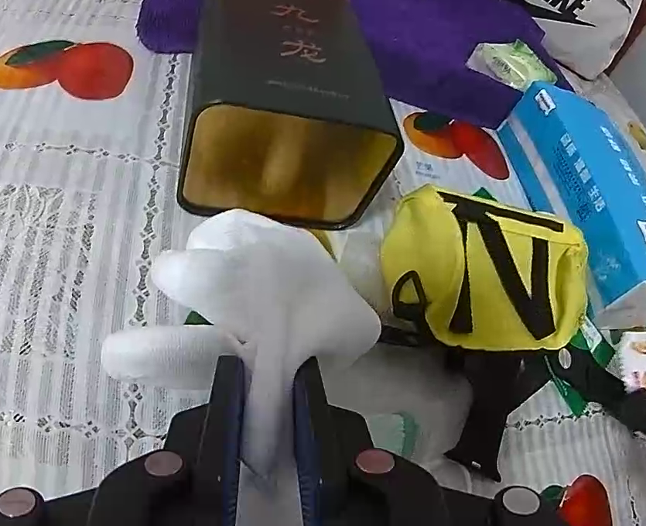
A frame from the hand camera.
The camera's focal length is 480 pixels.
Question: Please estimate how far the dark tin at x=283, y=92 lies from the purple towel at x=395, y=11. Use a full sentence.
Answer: Between the dark tin at x=283, y=92 and the purple towel at x=395, y=11, the distance is 29 cm.

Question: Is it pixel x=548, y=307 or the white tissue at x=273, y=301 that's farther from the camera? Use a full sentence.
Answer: Between pixel x=548, y=307 and the white tissue at x=273, y=301, the one lying at greater depth is pixel x=548, y=307.

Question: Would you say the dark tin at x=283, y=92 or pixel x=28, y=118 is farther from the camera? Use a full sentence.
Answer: From the camera's viewpoint, the farther of the dark tin at x=283, y=92 and pixel x=28, y=118 is pixel x=28, y=118.

